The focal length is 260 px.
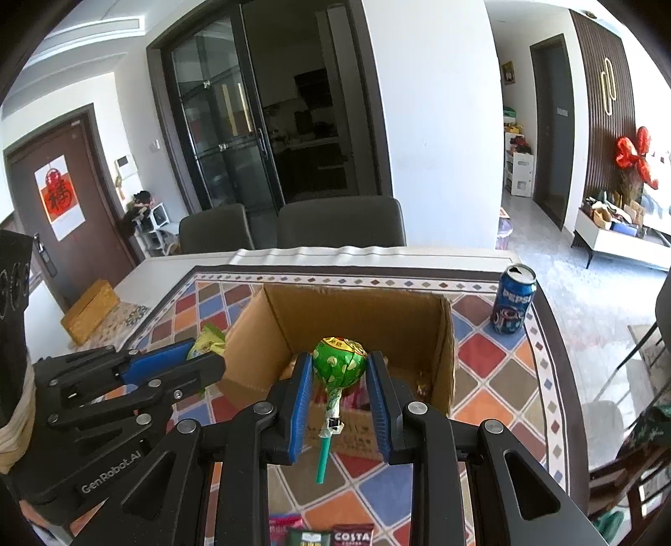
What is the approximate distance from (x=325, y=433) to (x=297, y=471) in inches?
8.74

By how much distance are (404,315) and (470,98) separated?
1174 mm

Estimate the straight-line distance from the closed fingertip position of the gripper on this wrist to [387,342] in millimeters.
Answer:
203

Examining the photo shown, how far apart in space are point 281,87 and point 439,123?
282.2cm

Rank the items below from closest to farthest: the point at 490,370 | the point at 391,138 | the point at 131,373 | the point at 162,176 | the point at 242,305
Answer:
the point at 131,373 → the point at 490,370 → the point at 242,305 → the point at 391,138 → the point at 162,176

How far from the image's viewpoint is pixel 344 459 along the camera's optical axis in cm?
26.7

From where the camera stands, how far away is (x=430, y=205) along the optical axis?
4.064 feet

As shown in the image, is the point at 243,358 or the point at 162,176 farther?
the point at 162,176

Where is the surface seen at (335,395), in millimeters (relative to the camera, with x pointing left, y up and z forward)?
(2, -49, 113)

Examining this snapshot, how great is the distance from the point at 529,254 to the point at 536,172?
1.544 m

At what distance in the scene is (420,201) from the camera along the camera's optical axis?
1.241 metres

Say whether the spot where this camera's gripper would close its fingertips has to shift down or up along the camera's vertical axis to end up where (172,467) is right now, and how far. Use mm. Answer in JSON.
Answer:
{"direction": "down", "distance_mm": 17}

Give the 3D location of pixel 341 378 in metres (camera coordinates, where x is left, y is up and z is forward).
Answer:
(-0.001, -0.039, 0.109)

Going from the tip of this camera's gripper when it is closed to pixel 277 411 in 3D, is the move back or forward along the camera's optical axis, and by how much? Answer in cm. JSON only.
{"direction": "back", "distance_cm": 5.1}

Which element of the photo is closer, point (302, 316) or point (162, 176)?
point (302, 316)

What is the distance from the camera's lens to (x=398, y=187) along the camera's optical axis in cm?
122.5

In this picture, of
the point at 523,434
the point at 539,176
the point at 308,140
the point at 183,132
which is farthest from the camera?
the point at 308,140

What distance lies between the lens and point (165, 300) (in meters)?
0.631

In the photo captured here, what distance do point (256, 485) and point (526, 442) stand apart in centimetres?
34.4

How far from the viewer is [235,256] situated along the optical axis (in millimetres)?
742

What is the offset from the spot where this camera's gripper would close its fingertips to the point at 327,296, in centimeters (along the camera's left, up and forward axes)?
(1.5, 2.8, 17.2)

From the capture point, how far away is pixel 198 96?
1.190 m

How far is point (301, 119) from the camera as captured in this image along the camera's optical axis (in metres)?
2.921

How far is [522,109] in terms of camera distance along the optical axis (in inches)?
82.27

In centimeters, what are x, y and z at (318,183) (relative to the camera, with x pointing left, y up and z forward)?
(27.7, 141.2, 325.7)

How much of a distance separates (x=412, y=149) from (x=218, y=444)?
1.303m

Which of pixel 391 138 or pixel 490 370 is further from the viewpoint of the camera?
pixel 391 138
